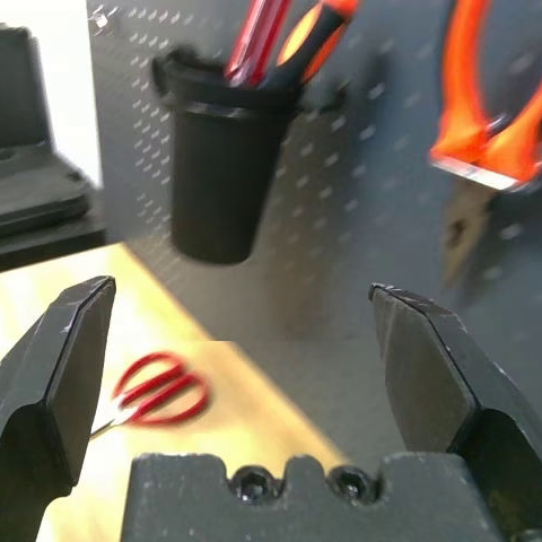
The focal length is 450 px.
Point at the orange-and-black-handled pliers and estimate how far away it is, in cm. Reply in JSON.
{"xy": [315, 36], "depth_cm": 23.0}
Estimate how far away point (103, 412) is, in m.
0.431
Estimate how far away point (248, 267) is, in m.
0.425
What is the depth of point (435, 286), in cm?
26.2
